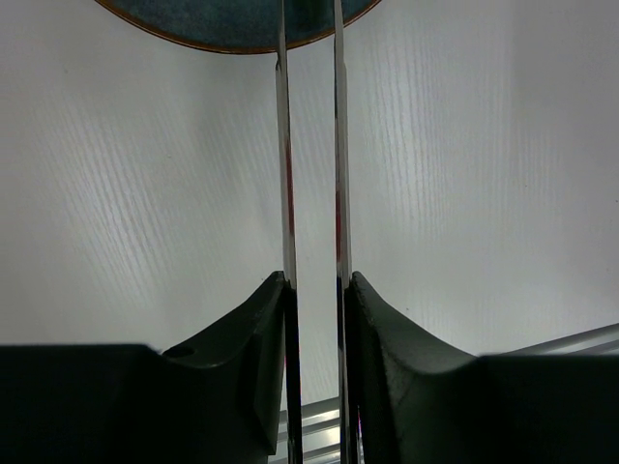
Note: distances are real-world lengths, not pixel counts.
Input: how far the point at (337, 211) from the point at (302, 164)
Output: roughly 3.9 cm
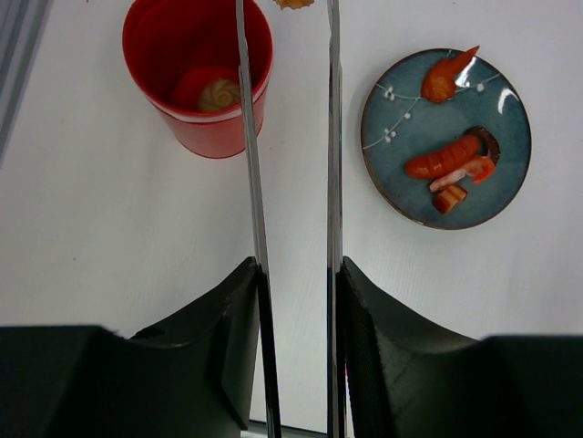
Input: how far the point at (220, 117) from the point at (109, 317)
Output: roughly 26.0 cm
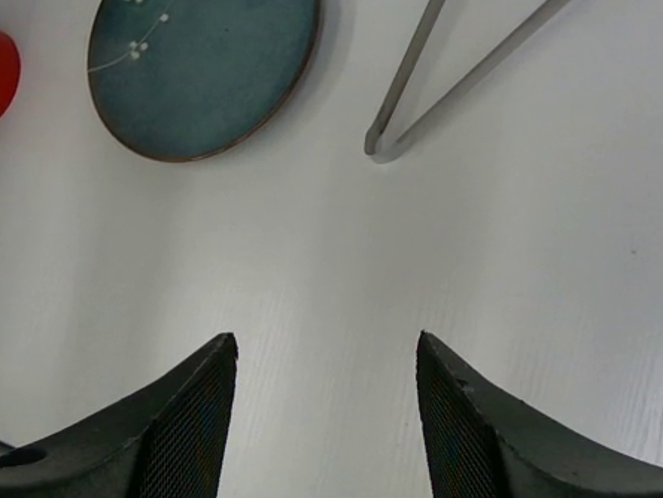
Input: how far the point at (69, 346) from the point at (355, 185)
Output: roughly 27.7 cm
